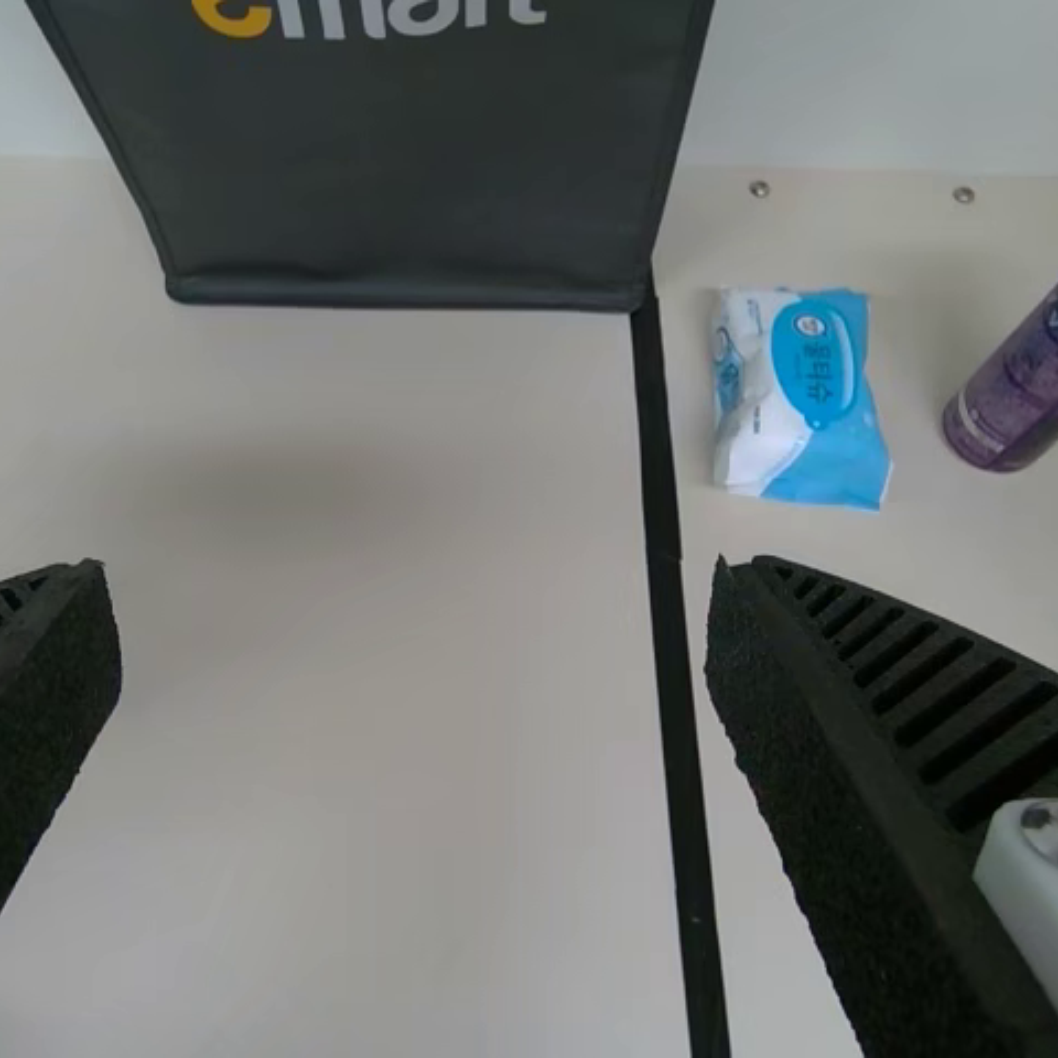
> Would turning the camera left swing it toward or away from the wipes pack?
away from
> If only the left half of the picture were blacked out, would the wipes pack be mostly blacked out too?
no
